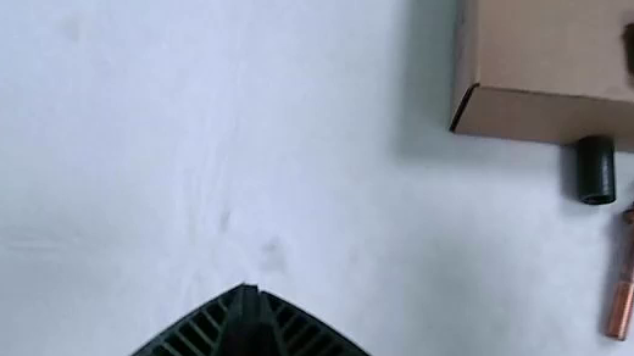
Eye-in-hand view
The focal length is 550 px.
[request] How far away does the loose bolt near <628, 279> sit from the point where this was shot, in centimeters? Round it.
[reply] 28 centimeters
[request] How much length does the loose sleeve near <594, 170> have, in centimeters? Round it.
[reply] 4 centimeters
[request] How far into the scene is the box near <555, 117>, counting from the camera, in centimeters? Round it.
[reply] 28 centimeters
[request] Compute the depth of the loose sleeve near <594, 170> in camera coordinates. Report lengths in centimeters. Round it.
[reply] 29 centimeters
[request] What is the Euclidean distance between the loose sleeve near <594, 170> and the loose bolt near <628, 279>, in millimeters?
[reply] 58 millimeters
